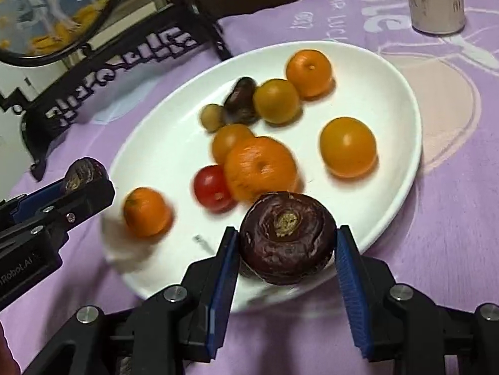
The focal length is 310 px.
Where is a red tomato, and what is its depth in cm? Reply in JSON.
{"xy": [209, 185], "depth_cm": 19.8}
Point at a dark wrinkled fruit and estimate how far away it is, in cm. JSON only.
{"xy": [287, 236], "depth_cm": 11.8}
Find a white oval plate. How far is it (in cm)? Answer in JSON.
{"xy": [167, 147], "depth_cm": 28.2}
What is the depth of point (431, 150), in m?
0.20
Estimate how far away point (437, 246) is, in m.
0.15
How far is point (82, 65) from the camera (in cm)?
38.2
